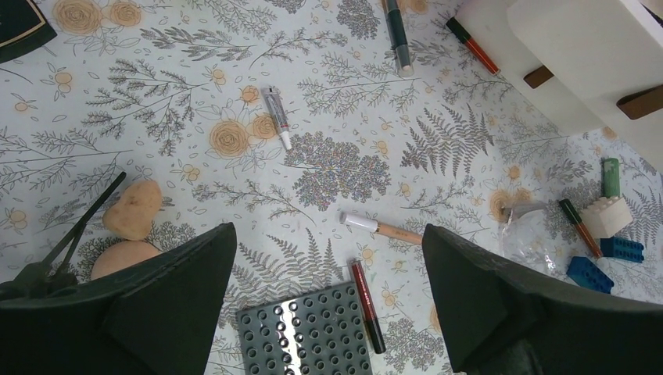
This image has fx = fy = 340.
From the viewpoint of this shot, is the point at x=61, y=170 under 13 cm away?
No.
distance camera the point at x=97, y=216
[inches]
12.0 in.
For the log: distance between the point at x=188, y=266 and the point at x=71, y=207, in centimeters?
27.5 cm.
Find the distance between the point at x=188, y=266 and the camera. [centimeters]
10.3 cm.
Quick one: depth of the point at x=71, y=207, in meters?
0.300 m.
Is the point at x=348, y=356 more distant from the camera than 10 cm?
Yes.
